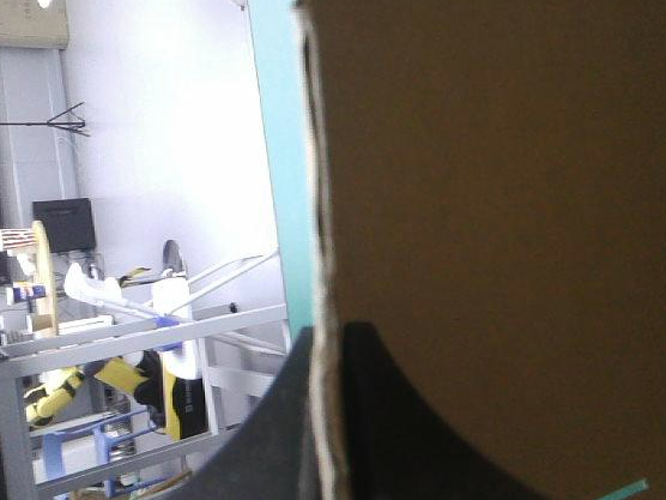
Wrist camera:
Input: ok so the spot at (83, 24) and the spot at (13, 451), which one is further away from the camera in this shot
[A] the spot at (83, 24) [B] the spot at (13, 451)
Output: [A]
Input: ok so the spot at (119, 46) and the spot at (175, 456), which one is further away from the camera in this shot
[A] the spot at (175, 456) [B] the spot at (119, 46)
Output: [B]
Input: ok so the spot at (104, 146) and the spot at (168, 67), which one is further away from the camera in this shot
[A] the spot at (104, 146) [B] the spot at (168, 67)
Output: [A]
